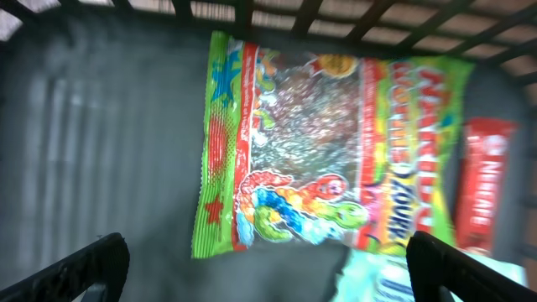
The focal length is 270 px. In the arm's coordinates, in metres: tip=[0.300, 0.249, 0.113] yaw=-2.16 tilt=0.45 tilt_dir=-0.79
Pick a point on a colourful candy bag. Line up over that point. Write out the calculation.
Colourful candy bag: at (332, 125)
Going straight down, the gripper lands at: (256, 206)
Error right in the image ≈ 0.046 m
Error up in the image ≈ 0.049 m
Image right, in the arm's axes = (cos(yaw), sin(yaw)) = (cos(-2.16), sin(-2.16)) = (-0.556, -0.831)
Image up, in the arm's axes = (-sin(yaw), cos(yaw)) = (0.831, -0.556)
Move = error right × image right + error up × image up = 0.046 × (-0.556, -0.831) + 0.049 × (0.831, -0.556) = (0.015, -0.065) m
Goal = tip + move = (0.300, 0.249) + (0.015, -0.065) = (0.315, 0.184) m
Length of the move = √(0.015² + (-0.065)²) = 0.067 m
Already lined up (within 0.02 m)? 0.067 ≥ 0.02, so no
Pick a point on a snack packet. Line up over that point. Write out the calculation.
Snack packet: at (487, 133)
Going straight down, the gripper lands at: (256, 206)
Error right in the image ≈ 0.166 m
Error up in the image ≈ 0.047 m
Image right, in the arm's axes = (cos(yaw), sin(yaw)) = (cos(-2.16), sin(-2.16)) = (-0.556, -0.831)
Image up, in the arm's axes = (-sin(yaw), cos(yaw)) = (0.831, -0.556)
Move = error right × image right + error up × image up = 0.166 × (-0.556, -0.831) + 0.047 × (0.831, -0.556) = (-0.053, -0.164) m
Goal = tip + move = (0.300, 0.249) + (-0.053, -0.164) = (0.247, 0.085) m
Length of the move = √((-0.053)² + (-0.164)²) = 0.172 m
Already lined up (within 0.02 m)? 0.172 ≥ 0.02, so no
